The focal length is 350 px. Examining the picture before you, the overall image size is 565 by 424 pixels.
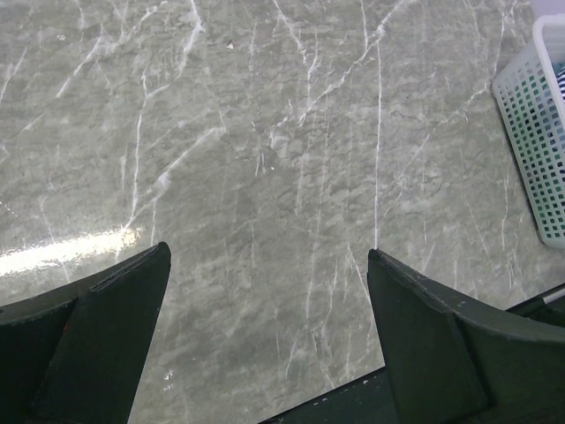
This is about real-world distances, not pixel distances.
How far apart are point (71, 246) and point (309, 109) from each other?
0.303 m

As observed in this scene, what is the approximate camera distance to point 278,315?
1.214 feet

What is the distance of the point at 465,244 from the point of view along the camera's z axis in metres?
0.474

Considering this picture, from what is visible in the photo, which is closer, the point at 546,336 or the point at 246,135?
the point at 546,336

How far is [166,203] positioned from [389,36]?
1.318ft

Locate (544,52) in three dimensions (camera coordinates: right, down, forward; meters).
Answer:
(0.341, -0.210, 0.443)

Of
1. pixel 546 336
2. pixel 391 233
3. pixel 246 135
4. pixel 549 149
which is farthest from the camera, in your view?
pixel 549 149

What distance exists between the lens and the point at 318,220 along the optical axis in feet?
1.337

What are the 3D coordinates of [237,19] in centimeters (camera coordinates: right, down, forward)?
(-5.4, -24.1, 42.5)

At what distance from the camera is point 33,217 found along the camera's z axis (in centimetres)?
31.3

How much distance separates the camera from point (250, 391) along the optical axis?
346 mm

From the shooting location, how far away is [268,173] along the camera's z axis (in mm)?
398

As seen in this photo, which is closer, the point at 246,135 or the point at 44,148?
the point at 44,148

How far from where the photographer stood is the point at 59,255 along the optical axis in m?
0.315

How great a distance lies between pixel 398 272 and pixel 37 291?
1.057ft

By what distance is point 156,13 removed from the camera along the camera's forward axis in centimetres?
39.1

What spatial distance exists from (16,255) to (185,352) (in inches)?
6.90

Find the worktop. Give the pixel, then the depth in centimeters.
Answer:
(265,177), 39.6 centimeters
